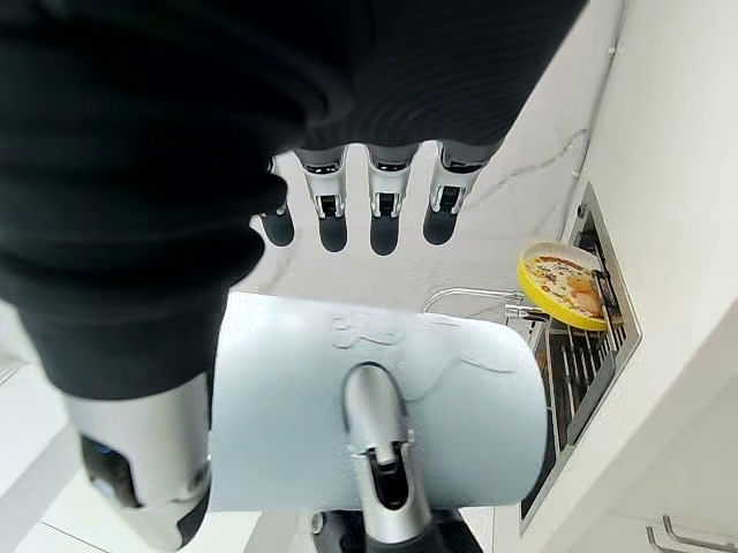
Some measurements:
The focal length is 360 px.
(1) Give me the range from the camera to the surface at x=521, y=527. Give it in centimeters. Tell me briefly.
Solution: Roughly 78.7 cm from the viewpoint.
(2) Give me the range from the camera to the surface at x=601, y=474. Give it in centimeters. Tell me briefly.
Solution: Roughly 55.6 cm from the viewpoint.
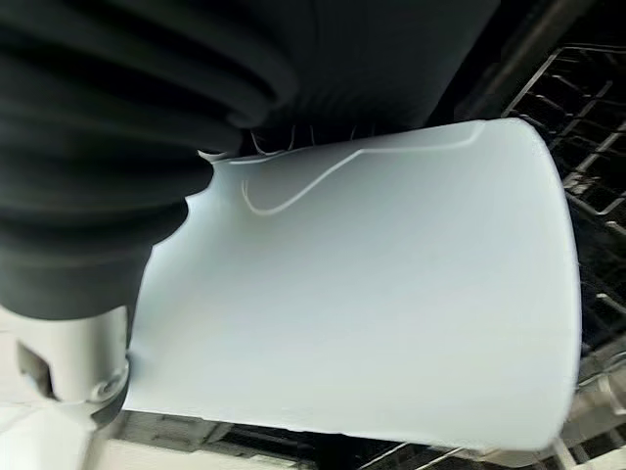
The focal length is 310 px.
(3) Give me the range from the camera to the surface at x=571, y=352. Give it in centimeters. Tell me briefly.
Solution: Roughly 6.5 cm from the viewpoint.
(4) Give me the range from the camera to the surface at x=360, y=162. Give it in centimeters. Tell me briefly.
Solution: Roughly 8.1 cm from the viewpoint.
